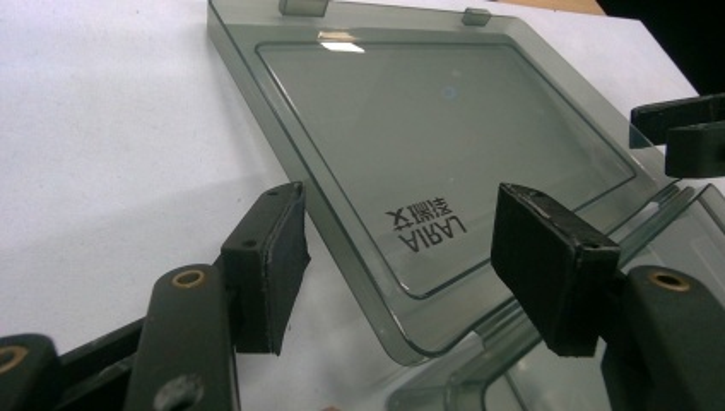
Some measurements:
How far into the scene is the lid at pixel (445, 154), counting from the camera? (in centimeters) It's roughly 15.9 centimeters from the lens.
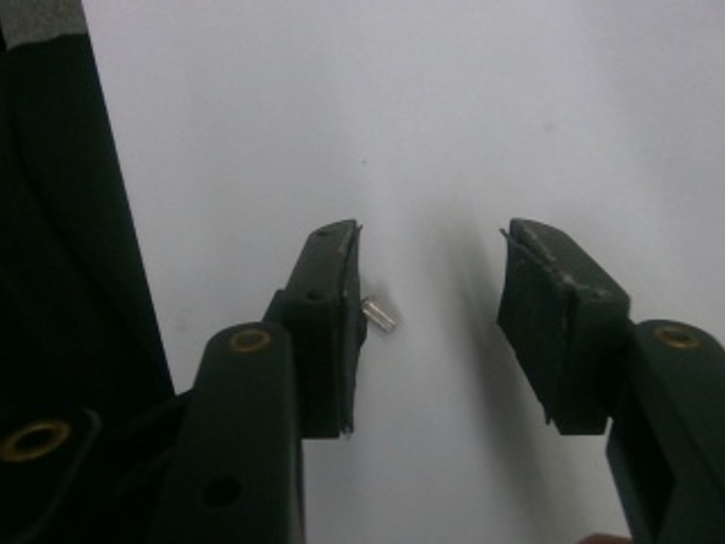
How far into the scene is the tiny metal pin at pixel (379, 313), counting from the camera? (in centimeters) It's roughly 13.0 centimeters from the lens.
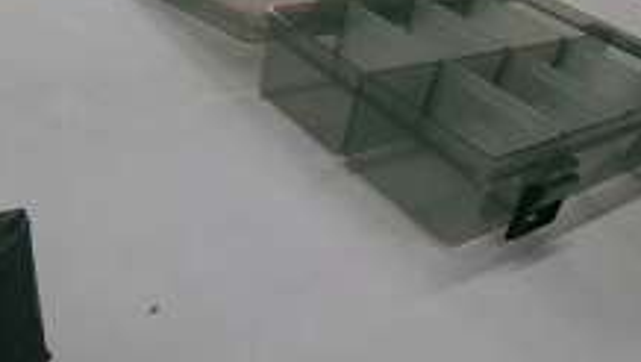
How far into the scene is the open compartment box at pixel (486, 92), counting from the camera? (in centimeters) It's roughly 26.6 centimeters from the lens.
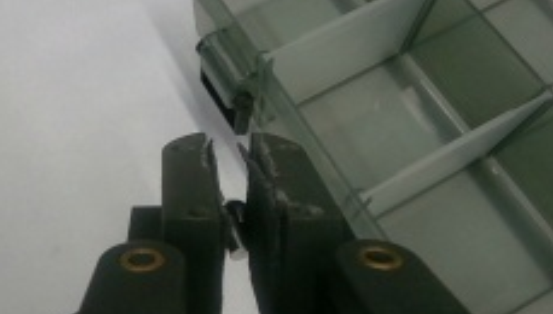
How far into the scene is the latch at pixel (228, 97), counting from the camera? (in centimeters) It's roughly 16.6 centimeters from the lens.
